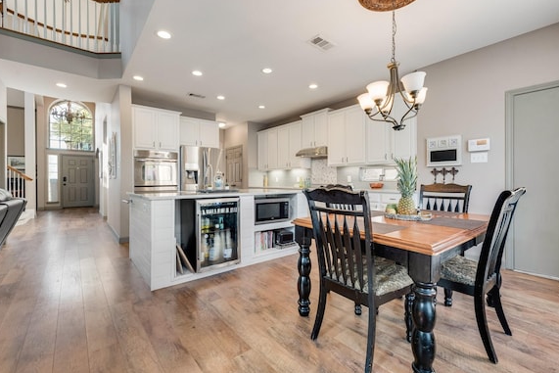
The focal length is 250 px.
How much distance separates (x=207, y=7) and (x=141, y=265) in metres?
2.67

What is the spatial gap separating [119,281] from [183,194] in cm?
108

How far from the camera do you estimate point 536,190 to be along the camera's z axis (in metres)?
2.67

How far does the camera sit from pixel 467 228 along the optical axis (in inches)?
60.4

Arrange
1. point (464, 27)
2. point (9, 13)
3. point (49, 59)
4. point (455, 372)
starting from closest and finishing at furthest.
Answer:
point (455, 372) → point (464, 27) → point (49, 59) → point (9, 13)

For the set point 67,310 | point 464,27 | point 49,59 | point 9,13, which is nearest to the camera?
point 67,310

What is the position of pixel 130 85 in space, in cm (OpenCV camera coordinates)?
(-244, -166, 421)

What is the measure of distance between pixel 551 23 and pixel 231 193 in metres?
3.77

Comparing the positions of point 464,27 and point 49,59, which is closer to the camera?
point 464,27

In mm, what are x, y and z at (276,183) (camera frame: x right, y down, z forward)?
(-70, -81, 6818)

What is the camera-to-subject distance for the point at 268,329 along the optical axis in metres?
1.79

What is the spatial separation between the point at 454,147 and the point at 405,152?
2.10 feet

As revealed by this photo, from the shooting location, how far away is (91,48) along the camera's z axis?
4863 millimetres

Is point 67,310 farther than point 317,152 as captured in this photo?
No

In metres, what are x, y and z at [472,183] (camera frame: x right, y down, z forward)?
(2.39, -0.04, 3.09)

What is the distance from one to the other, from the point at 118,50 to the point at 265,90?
249 centimetres

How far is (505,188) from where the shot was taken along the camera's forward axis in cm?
284

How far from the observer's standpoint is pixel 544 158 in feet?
8.55

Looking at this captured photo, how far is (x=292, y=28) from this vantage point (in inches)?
101

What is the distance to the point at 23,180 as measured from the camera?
22.3ft

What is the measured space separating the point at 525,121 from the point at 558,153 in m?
0.44

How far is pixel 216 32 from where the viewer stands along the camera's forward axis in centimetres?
266

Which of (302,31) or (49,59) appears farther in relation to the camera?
(49,59)
